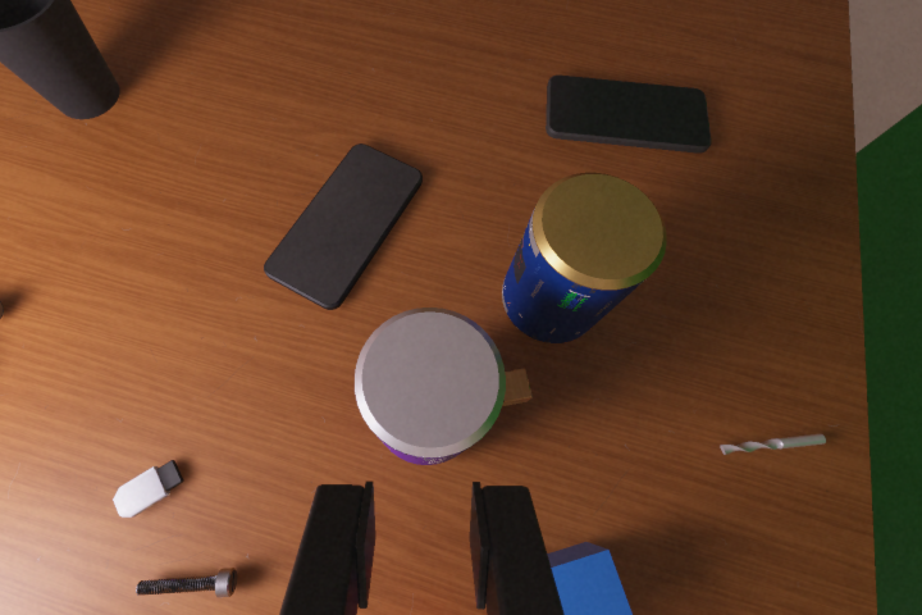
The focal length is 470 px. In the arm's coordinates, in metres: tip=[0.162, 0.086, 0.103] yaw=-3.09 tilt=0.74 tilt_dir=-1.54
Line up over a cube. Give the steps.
Cube: pixel (516, 387)
Going straight down, the gripper lands at: (419, 494)
Error right in the image ≈ 0.065 m
Error up in the image ≈ 0.067 m
Image right, in the arm's axes = (cos(yaw), sin(yaw)) = (cos(-3.09), sin(-3.09)) = (-0.999, -0.052)
Image up, in the arm's axes = (-sin(yaw), cos(yaw)) = (0.052, -0.999)
Move = error right × image right + error up × image up = 0.065 × (-0.999, -0.052) + 0.067 × (0.052, -0.999) = (-0.061, -0.070) m
Target = tip + move = (0.162, 0.086) + (-0.061, -0.070) = (0.101, 0.016) m
Distance to move = √((-0.061)² + (-0.070)²) = 0.093 m
Lined up to begin with (within 0.02 m)? 0.093 ≥ 0.02, so no
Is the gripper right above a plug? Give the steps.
Plug: pixel (147, 490)
Going straight down, the gripper lands at: (419, 494)
Error right in the image ≈ -0.175 m
Error up in the image ≈ 0.002 m
Image right, in the arm's axes = (cos(yaw), sin(yaw)) = (cos(-3.09), sin(-3.09)) = (-0.999, -0.052)
Image up, in the arm's axes = (-sin(yaw), cos(yaw)) = (0.052, -0.999)
Move = error right × image right + error up × image up = -0.175 × (-0.999, -0.052) + 0.002 × (0.052, -0.999) = (0.175, 0.007) m
Target = tip + move = (0.162, 0.086) + (0.175, 0.007) = (0.337, 0.093) m
Distance to move = √(0.175² + 0.007²) = 0.175 m
Lined up (within 0.02 m)? 0.175 ≥ 0.02, so no
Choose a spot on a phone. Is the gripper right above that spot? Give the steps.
Phone: pixel (343, 226)
Going straight down, the gripper lands at: (419, 494)
Error right in the image ≈ -0.062 m
Error up in the image ≈ 0.196 m
Image right, in the arm's axes = (cos(yaw), sin(yaw)) = (cos(-3.09), sin(-3.09)) = (-0.999, -0.052)
Image up, in the arm's axes = (-sin(yaw), cos(yaw)) = (0.052, -0.999)
Move = error right × image right + error up × image up = -0.062 × (-0.999, -0.052) + 0.196 × (0.052, -0.999) = (0.072, -0.193) m
Target = tip + move = (0.162, 0.086) + (0.072, -0.193) = (0.234, -0.107) m
Distance to move = √(0.072² + (-0.193)²) = 0.206 m
Lined up (within 0.02 m)? 0.206 ≥ 0.02, so no
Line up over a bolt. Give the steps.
Bolt: pixel (192, 584)
Going straight down, the gripper lands at: (419, 494)
Error right in the image ≈ -0.136 m
Error up in the image ≈ -0.050 m
Image right, in the arm's axes = (cos(yaw), sin(yaw)) = (cos(-3.09), sin(-3.09)) = (-0.999, -0.052)
Image up, in the arm's axes = (-sin(yaw), cos(yaw)) = (0.052, -0.999)
Move = error right × image right + error up × image up = -0.136 × (-0.999, -0.052) + (-0.050) × (0.052, -0.999) = (0.133, 0.057) m
Target = tip + move = (0.162, 0.086) + (0.133, 0.057) = (0.295, 0.143) m
Distance to move = √(0.133² + 0.057²) = 0.145 m
Lined up to begin with (within 0.02 m)? 0.145 ≥ 0.02, so no
